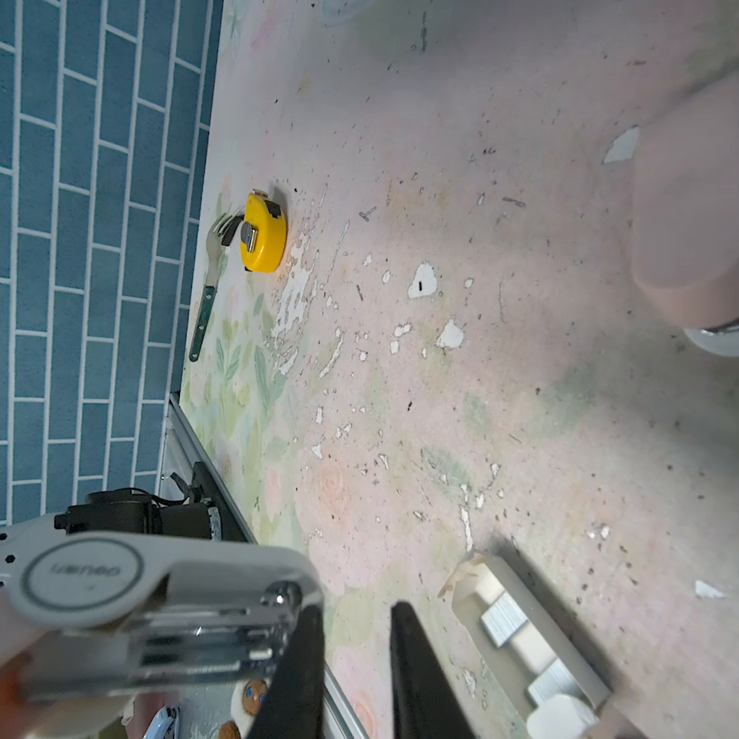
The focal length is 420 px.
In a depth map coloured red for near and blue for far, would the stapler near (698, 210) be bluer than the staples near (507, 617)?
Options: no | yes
no
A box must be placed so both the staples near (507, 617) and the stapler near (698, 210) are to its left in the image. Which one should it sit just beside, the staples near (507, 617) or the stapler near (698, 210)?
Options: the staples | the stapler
the stapler
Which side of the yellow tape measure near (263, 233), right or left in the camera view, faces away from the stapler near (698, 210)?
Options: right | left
left
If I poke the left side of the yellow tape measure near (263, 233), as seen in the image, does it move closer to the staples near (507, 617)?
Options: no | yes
yes
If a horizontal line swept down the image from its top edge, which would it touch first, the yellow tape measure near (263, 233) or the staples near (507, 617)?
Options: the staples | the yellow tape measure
the yellow tape measure
